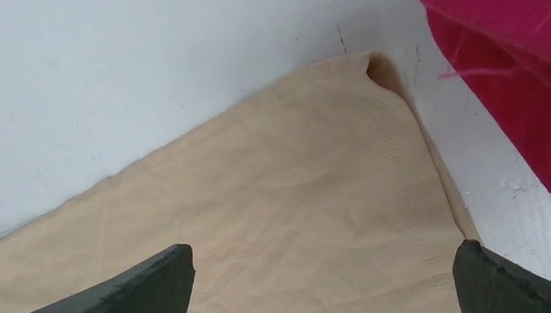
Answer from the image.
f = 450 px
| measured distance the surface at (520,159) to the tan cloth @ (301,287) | 13.9 cm |
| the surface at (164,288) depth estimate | 12.5 cm |
